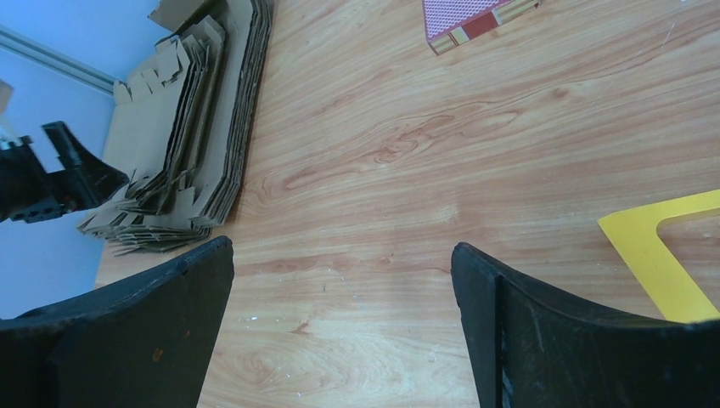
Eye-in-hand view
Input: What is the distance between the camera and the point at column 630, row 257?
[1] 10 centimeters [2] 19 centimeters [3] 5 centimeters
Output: [2]
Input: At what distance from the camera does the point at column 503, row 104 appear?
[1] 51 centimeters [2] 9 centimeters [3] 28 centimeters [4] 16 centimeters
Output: [3]
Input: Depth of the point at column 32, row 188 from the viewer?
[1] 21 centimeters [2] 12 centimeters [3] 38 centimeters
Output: [3]
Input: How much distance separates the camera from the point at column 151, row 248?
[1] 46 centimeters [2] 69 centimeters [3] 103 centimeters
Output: [1]
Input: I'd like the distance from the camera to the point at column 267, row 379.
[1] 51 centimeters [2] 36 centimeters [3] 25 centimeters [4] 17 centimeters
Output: [2]
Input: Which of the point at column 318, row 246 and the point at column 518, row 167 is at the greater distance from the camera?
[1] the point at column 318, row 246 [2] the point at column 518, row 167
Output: [1]
